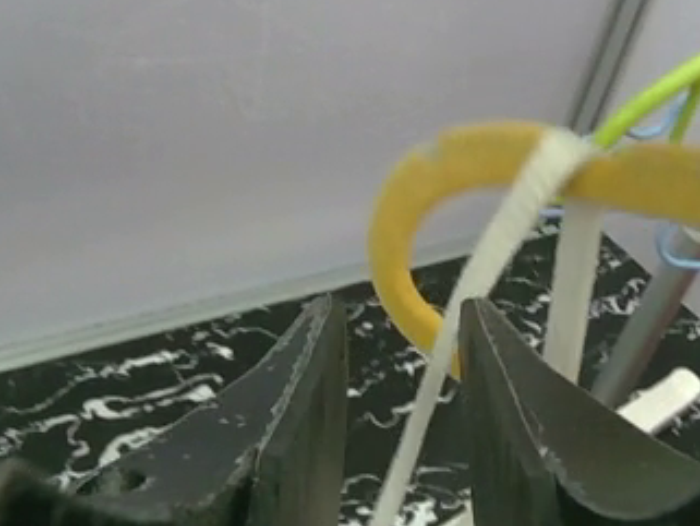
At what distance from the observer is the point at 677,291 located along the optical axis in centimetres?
53.2

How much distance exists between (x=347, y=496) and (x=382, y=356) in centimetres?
14.7

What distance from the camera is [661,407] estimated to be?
0.727 meters

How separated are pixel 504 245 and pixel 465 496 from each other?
1.721 feet

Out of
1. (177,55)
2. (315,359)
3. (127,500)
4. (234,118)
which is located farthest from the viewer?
(234,118)

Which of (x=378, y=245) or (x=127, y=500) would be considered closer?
(x=127, y=500)

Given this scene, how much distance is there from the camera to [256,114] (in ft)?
2.321

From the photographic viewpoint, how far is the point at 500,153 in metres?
0.151

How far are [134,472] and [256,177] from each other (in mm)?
683

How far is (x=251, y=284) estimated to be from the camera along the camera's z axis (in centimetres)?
78.0

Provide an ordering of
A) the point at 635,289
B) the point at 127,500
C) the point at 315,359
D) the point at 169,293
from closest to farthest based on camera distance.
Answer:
the point at 127,500 → the point at 315,359 → the point at 169,293 → the point at 635,289

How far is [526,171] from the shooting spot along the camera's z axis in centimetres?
14.3

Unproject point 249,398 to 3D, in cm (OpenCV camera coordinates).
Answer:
(-1.1, 1.5, 9.9)

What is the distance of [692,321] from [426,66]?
38.1 centimetres

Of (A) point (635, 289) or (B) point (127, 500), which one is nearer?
(B) point (127, 500)

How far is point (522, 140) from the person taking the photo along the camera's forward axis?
14.5 cm

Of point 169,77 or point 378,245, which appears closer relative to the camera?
point 378,245

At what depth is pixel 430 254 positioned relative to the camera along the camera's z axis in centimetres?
86.5

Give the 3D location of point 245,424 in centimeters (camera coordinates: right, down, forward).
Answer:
(-1.1, 1.7, 9.1)

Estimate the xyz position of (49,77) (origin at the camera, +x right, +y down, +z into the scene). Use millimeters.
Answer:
(-208, -129, 599)

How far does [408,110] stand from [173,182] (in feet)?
0.748

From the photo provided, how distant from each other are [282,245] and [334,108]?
0.145m

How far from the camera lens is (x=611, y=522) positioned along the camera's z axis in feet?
0.135
